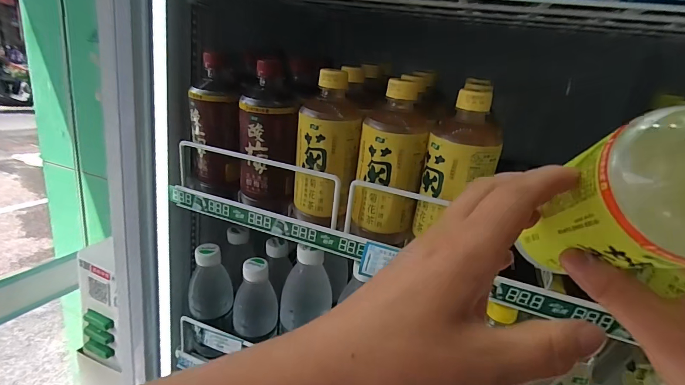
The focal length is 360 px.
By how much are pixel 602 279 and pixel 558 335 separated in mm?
67

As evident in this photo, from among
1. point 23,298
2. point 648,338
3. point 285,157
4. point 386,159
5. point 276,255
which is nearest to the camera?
point 648,338

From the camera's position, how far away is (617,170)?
0.500 feet

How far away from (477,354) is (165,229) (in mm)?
432

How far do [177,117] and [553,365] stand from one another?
1.471 ft

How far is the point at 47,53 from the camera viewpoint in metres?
1.080

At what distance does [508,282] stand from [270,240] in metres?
0.314

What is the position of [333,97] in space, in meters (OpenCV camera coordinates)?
(-0.009, -0.101, 0.378)

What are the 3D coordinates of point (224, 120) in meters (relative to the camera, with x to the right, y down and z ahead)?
(-0.137, -0.084, 0.413)

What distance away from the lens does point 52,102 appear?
1132 mm

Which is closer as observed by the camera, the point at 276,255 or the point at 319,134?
the point at 319,134

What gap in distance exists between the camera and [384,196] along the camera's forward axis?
368 mm

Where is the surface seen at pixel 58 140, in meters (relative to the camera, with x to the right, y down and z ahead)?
(-0.943, -0.172, 1.185)

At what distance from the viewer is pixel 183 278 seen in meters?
0.522

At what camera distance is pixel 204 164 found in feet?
1.434

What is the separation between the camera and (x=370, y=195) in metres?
0.372

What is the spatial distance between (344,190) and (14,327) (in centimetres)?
231.1

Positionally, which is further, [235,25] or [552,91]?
[552,91]

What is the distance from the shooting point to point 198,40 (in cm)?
45.7

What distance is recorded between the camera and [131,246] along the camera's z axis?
1.456 feet

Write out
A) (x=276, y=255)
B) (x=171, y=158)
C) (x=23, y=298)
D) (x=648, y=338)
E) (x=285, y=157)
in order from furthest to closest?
(x=23, y=298) → (x=276, y=255) → (x=171, y=158) → (x=285, y=157) → (x=648, y=338)

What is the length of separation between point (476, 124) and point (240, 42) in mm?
324
